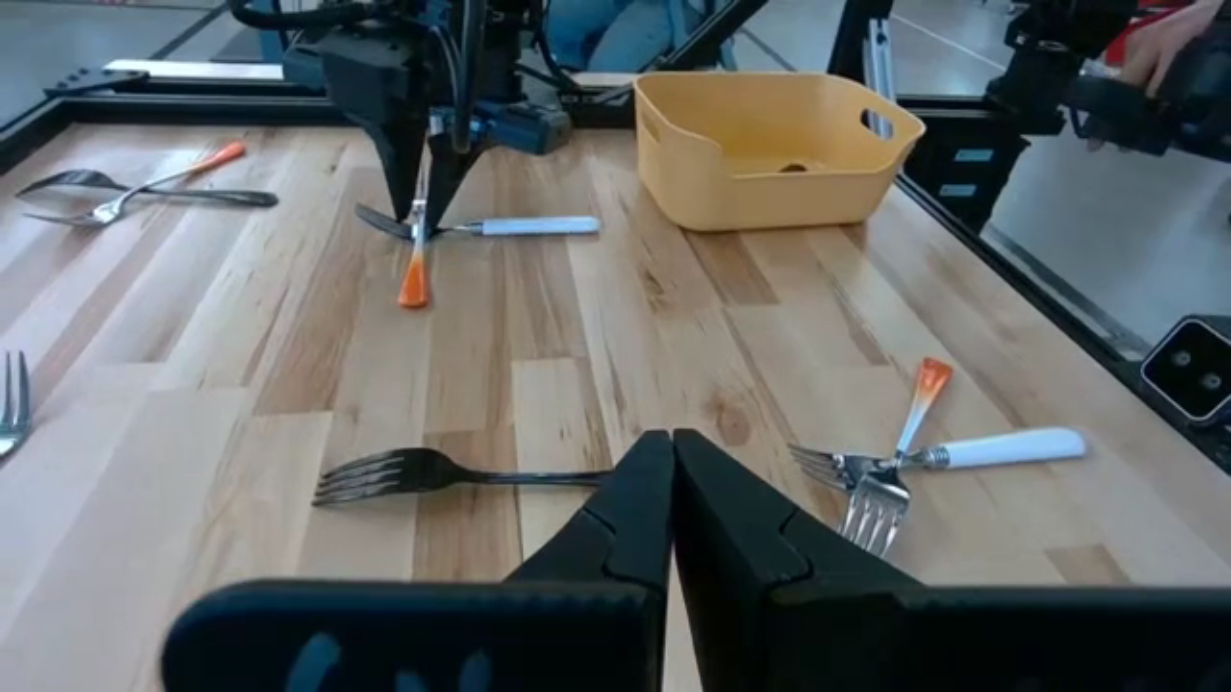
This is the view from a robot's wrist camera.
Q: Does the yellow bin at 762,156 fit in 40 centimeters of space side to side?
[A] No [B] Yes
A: B
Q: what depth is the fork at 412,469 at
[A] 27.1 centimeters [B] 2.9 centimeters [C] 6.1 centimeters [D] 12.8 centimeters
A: A
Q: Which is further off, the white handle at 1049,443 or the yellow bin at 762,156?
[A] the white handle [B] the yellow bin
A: B
